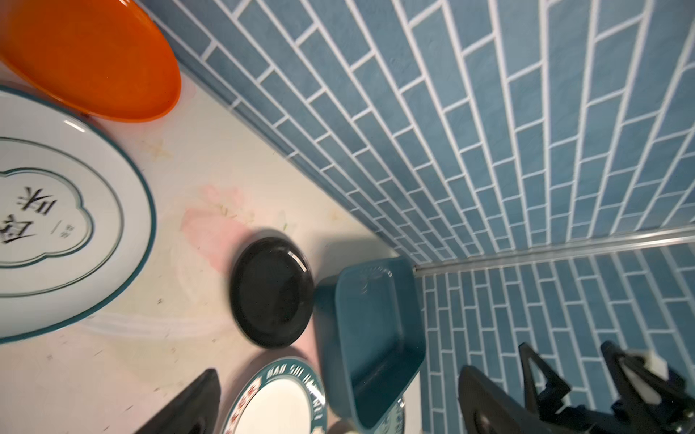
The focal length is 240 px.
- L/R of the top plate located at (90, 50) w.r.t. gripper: left
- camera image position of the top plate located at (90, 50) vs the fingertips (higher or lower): higher
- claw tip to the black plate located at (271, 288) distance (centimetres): 28.4
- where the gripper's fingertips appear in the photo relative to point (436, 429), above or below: above
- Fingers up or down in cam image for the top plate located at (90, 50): up
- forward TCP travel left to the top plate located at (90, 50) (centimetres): 24.3
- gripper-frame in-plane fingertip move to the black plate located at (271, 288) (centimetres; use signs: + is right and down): -9.5, 13.7
